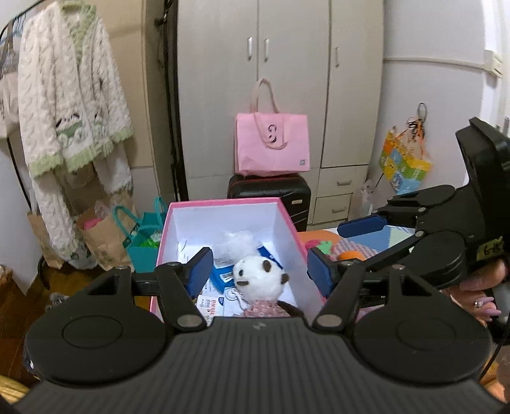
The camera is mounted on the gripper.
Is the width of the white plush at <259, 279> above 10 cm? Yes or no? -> no
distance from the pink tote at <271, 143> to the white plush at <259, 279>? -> 75.8 cm
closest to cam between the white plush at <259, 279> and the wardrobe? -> the white plush
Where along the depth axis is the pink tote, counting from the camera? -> 99.8 cm
